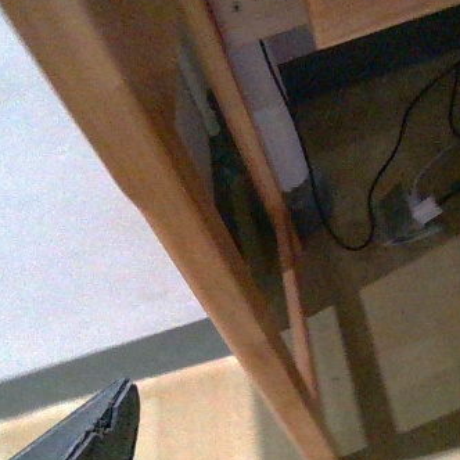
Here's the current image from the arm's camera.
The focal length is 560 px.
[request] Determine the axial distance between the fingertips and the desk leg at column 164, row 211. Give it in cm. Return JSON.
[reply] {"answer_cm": 24.9}
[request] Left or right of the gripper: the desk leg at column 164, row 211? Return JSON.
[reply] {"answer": "left"}
